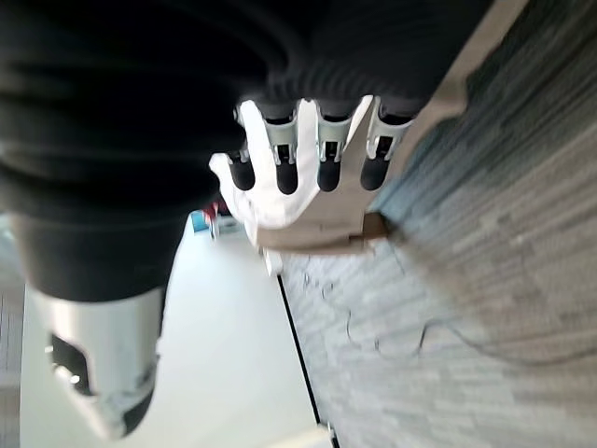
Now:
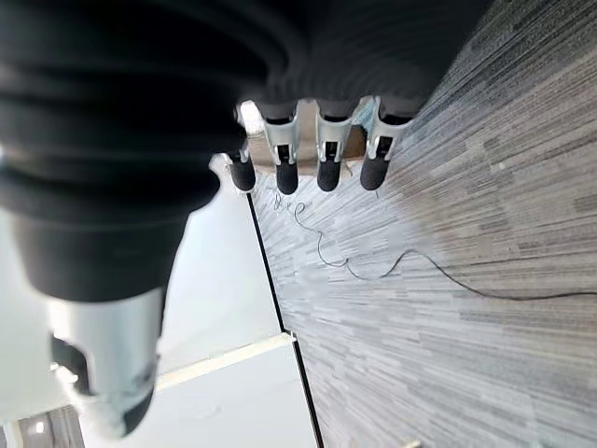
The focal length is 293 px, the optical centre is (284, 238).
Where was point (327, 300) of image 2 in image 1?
[366, 384]
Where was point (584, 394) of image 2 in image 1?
out of view
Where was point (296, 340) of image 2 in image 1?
[334, 435]
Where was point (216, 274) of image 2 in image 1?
[246, 359]
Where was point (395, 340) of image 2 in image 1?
[449, 430]
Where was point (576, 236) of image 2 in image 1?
out of view
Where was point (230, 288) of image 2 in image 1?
[260, 375]
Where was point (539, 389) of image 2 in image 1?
out of view
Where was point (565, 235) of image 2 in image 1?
out of view
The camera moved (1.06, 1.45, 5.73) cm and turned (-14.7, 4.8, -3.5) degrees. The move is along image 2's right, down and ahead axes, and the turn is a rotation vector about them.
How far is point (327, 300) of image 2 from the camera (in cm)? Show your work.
Same point in image 1: (366, 384)
Lens distortion: small
With the camera's turn undone = (366, 384) rotated by (14.7, -4.8, 3.5) degrees = (328, 301)
Disparity in x = 328 − 327 = 1 px, too small to triangulate
Depth ≈ 171.4 cm
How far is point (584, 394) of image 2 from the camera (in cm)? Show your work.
Same point in image 1: out of view, so can't triangulate
Depth ≈ 61.4 cm
